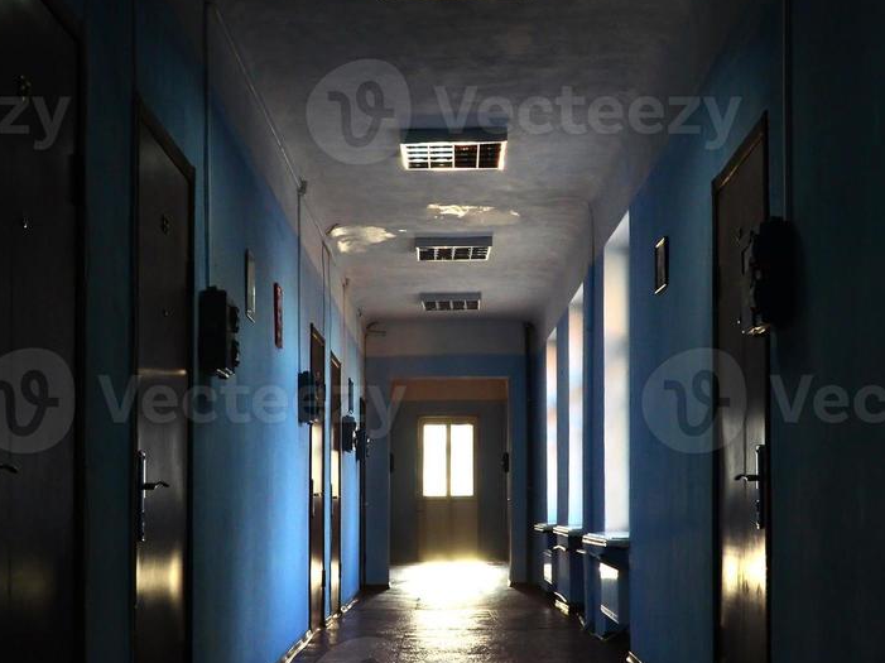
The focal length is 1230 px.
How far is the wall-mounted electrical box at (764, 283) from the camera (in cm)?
388.1
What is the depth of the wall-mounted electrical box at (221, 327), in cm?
499.2
